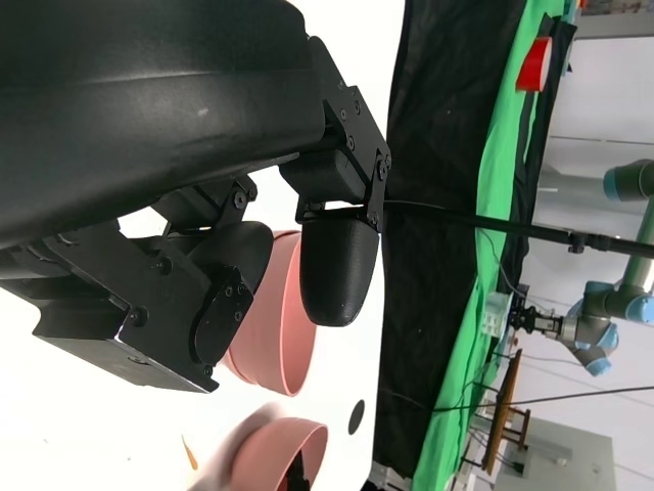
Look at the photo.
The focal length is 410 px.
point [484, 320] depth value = 3.4 feet
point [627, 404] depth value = 6.4 feet
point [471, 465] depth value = 4.6 feet
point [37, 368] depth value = 0.7 feet
